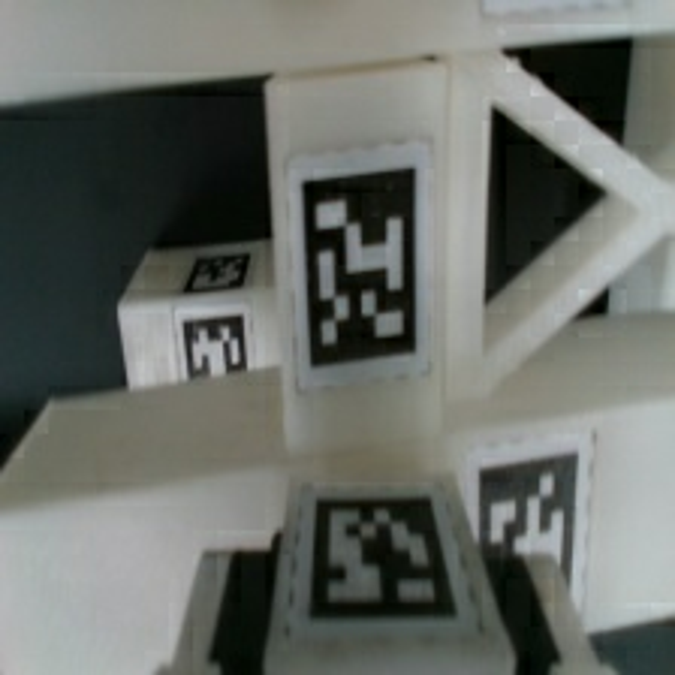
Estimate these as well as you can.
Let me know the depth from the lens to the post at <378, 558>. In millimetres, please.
68 mm or so.
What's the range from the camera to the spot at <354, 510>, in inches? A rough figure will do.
The camera is 3 in from the spot at <354, 510>.
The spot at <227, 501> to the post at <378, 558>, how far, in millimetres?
About 36 mm apart.
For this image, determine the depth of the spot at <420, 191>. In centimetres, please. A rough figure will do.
8 cm or so.
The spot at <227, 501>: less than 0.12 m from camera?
yes
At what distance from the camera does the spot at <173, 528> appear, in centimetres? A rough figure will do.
Depth: 9 cm.
